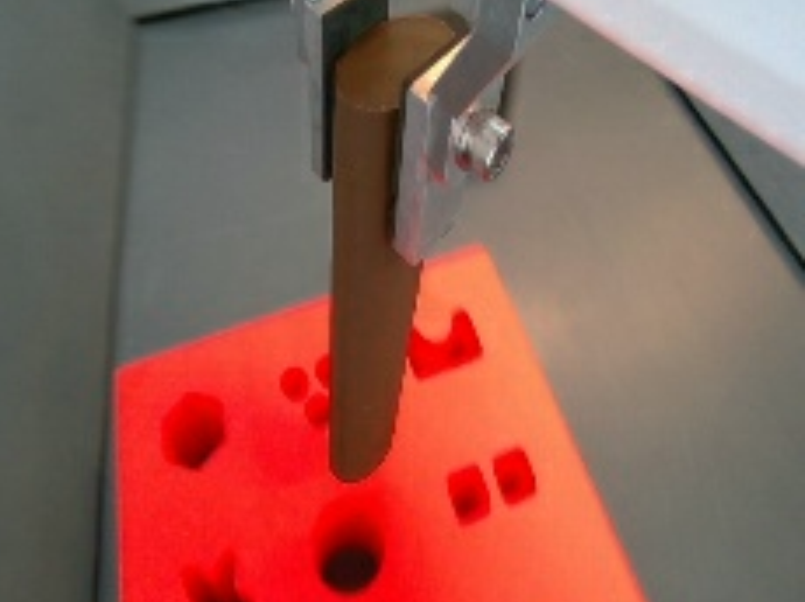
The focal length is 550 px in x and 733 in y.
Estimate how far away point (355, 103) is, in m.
0.122
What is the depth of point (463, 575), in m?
0.253
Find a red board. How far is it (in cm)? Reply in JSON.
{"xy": [481, 586], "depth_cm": 25.1}
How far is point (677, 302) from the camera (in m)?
0.381
